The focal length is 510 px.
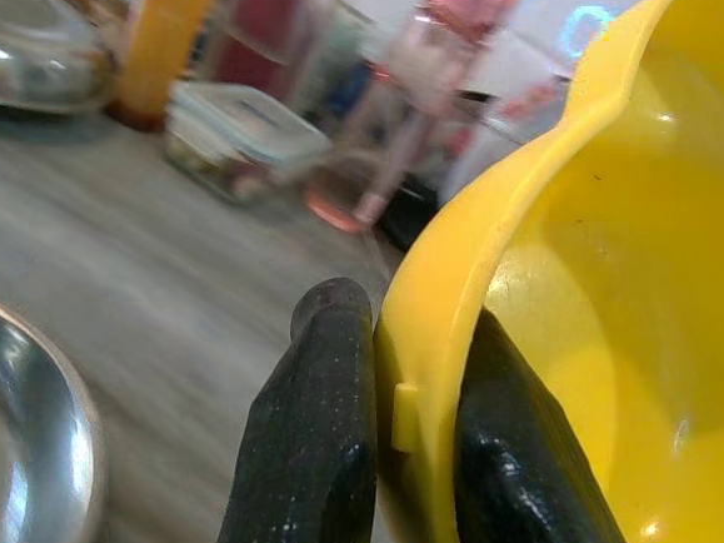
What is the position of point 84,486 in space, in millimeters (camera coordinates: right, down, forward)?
(-81, 63, 145)

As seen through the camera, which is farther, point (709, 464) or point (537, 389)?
point (709, 464)

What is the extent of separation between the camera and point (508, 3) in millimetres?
389

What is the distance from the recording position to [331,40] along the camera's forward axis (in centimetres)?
55.4

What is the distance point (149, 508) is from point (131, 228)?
177 millimetres

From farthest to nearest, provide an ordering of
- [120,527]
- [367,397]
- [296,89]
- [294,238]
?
[296,89], [294,238], [120,527], [367,397]

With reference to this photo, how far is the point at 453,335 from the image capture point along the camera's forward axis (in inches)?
2.40

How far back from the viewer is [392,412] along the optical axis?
0.220 feet

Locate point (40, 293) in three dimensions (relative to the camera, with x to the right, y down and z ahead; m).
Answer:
(-0.147, 0.010, 0.226)

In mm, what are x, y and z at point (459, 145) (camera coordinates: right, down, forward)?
(93, -121, 489)

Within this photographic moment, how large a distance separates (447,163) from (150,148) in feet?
0.881

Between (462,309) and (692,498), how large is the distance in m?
0.126

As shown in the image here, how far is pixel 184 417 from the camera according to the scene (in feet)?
0.716

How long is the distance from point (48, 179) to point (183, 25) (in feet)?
0.552

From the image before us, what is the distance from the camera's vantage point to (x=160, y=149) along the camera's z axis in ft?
1.298

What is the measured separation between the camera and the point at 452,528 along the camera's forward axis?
61mm

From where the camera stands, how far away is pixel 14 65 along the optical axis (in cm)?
29.7

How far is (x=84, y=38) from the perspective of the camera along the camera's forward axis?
1.096 ft

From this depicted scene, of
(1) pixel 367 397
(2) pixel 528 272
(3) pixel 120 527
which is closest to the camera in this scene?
(1) pixel 367 397

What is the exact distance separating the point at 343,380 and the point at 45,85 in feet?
1.122

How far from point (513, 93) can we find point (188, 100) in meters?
0.332

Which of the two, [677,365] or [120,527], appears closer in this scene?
[677,365]
